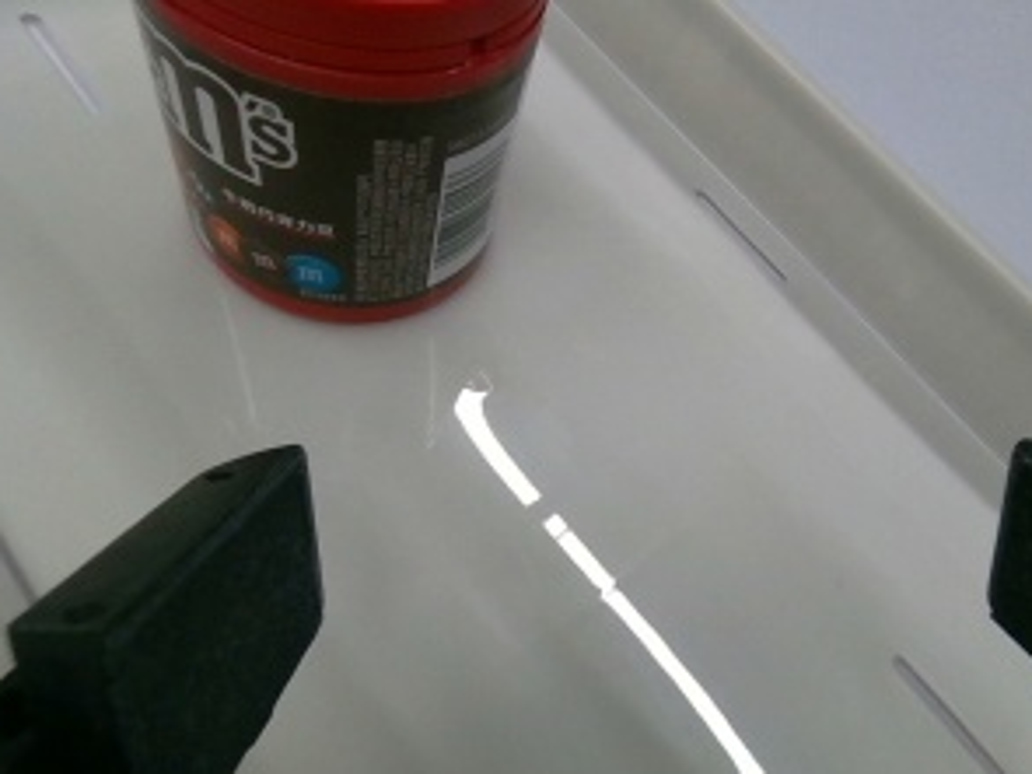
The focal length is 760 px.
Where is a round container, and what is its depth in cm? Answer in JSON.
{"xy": [341, 99], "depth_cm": 11.2}
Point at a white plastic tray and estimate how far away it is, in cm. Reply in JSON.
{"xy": [659, 642], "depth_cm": 15.1}
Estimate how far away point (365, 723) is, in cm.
12.9
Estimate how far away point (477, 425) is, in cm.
16.0
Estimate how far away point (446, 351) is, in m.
0.166
